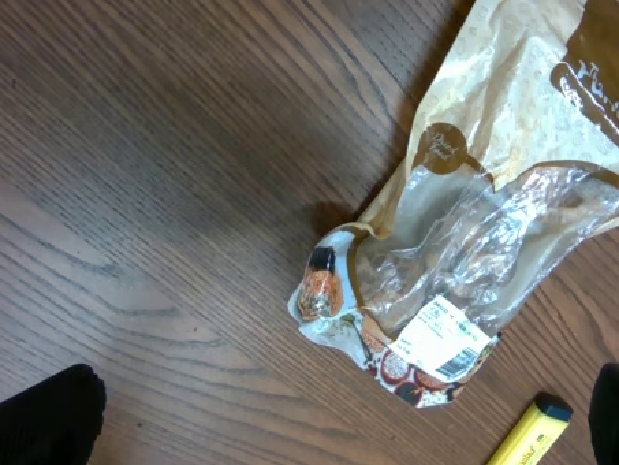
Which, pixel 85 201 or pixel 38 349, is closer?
pixel 85 201

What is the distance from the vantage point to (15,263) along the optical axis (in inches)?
9.07

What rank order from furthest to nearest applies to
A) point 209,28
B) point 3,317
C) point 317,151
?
point 3,317
point 317,151
point 209,28

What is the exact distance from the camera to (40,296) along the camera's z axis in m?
0.238

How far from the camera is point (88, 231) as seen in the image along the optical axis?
226 mm

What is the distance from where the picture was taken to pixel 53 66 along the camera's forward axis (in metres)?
0.198

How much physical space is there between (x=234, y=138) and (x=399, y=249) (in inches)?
3.70

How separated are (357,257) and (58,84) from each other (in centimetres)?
15.4

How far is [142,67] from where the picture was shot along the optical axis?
19.9cm

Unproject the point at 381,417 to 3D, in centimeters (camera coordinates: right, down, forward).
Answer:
(4.6, 11.8, 27.9)

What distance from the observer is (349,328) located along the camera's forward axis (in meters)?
0.224

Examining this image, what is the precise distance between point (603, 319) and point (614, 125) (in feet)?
0.441

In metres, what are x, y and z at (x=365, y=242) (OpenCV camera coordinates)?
(0.027, 0.005, 0.213)

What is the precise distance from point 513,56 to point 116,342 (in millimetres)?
242

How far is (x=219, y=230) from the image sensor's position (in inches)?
8.98

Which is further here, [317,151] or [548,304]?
[548,304]

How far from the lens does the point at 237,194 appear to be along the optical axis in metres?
0.221

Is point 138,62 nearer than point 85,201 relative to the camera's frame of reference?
Yes

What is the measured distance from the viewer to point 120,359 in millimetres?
254

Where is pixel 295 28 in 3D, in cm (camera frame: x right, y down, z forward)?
(-0.6, -9.0, 19.5)

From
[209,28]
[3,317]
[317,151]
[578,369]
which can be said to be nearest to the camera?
[578,369]

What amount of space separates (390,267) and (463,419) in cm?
14.2

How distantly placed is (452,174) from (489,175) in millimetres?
16
